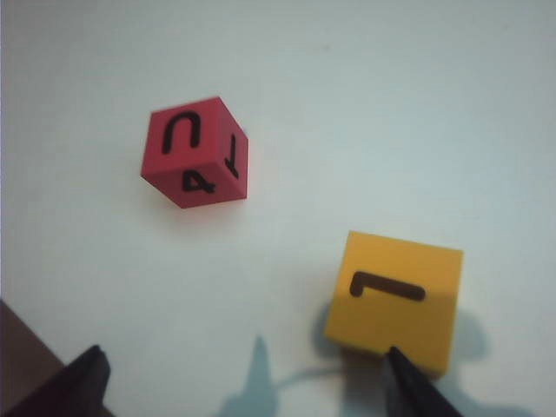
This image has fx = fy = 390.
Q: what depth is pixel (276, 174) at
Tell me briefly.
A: Measured from the camera, pixel (276, 174) is 277 mm away.
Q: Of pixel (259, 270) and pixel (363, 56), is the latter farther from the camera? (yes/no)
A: yes
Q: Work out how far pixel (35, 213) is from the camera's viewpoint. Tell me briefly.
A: Looking through the camera, pixel (35, 213) is about 333 mm away.
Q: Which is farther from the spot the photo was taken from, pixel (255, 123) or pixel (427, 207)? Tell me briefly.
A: Of pixel (255, 123) and pixel (427, 207), the more distant from the viewpoint is pixel (255, 123).
